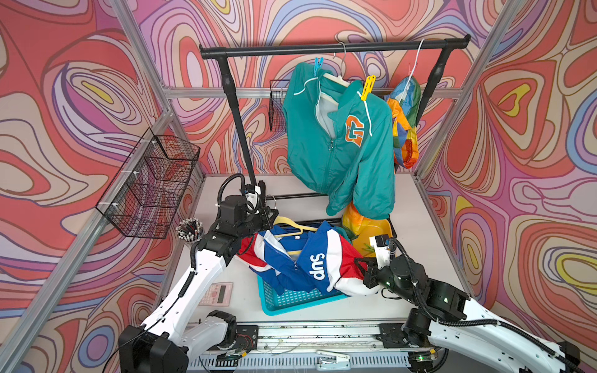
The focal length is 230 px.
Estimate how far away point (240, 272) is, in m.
0.802
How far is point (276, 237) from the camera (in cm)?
78.6
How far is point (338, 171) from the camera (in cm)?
80.3
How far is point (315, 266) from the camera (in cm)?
75.5
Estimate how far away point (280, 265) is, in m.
0.764
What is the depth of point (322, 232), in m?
0.726
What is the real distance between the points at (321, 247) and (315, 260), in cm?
6.4
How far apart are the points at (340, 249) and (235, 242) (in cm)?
33.1
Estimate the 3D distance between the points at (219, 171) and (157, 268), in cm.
56.7
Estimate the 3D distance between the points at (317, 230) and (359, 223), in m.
0.204
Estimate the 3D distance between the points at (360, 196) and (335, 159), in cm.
16.9
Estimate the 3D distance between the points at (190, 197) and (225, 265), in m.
0.741
